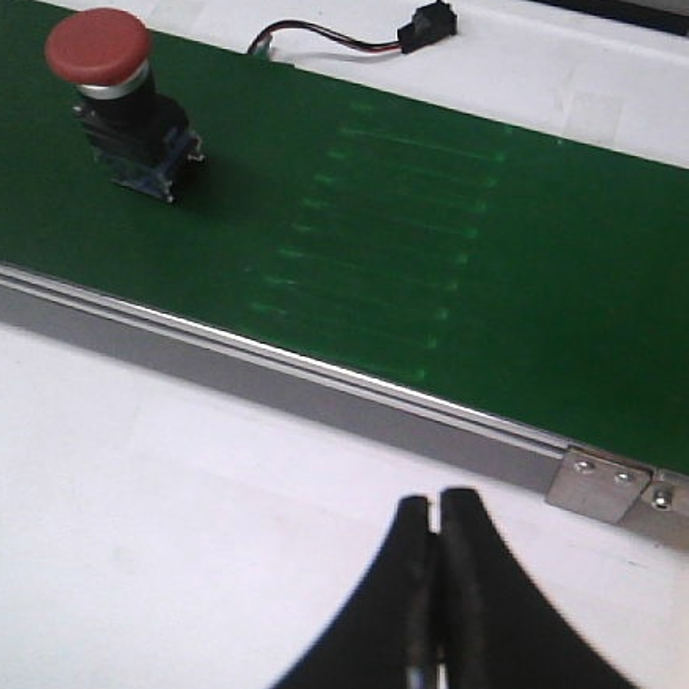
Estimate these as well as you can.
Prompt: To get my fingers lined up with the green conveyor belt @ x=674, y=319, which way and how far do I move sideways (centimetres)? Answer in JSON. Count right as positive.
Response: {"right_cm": 9.7}

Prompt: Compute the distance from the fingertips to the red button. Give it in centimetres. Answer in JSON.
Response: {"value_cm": 25.9}

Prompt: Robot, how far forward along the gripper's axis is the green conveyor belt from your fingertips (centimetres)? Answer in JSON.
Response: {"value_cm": 21.1}

